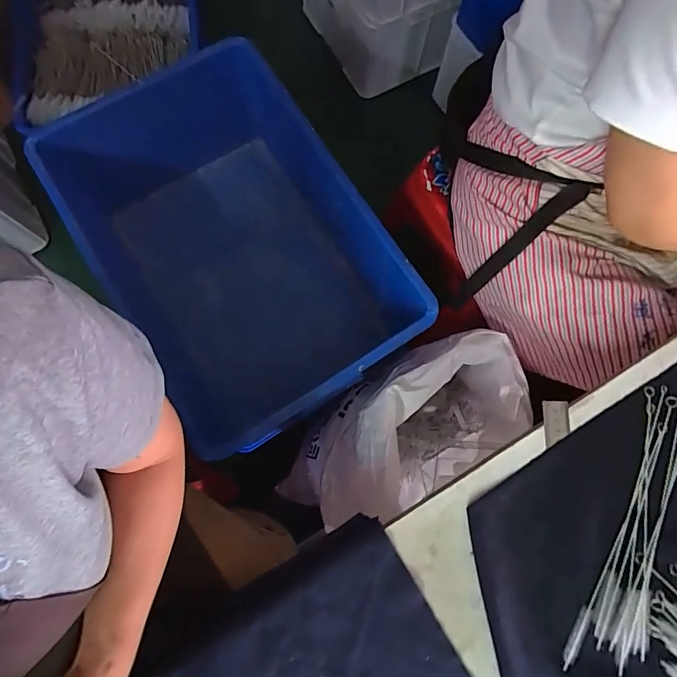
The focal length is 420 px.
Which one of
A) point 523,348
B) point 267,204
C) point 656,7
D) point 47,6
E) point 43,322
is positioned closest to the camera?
point 43,322

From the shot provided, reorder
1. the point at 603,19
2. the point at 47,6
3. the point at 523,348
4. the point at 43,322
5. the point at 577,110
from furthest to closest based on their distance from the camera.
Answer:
1. the point at 47,6
2. the point at 523,348
3. the point at 577,110
4. the point at 603,19
5. the point at 43,322

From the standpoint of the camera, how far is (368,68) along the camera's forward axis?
3.728 ft

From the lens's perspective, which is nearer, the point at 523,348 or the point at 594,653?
the point at 594,653

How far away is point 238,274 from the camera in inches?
34.94

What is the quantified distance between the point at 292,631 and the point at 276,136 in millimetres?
811

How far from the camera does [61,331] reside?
21.5 cm

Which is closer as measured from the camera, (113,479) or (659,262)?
(113,479)

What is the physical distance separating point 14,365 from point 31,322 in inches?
0.88

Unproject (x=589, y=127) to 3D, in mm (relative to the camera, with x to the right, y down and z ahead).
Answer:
(246, -206, 413)

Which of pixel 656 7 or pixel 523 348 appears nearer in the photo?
pixel 656 7

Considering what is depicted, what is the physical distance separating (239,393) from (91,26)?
2.948ft

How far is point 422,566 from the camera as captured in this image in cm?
39.7

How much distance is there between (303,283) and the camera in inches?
33.77

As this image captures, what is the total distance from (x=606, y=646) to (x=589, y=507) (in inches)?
4.57

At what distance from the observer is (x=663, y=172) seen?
0.35 meters

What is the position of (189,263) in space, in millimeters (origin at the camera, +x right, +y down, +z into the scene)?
(-315, -158, 891)

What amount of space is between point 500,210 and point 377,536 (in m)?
0.42

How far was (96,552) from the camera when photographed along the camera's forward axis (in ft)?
1.00

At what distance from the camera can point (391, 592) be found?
38.8 cm

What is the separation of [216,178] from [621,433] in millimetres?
825

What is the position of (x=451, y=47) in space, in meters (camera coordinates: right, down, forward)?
(0.281, -0.724, 1.049)

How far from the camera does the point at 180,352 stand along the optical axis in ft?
2.80
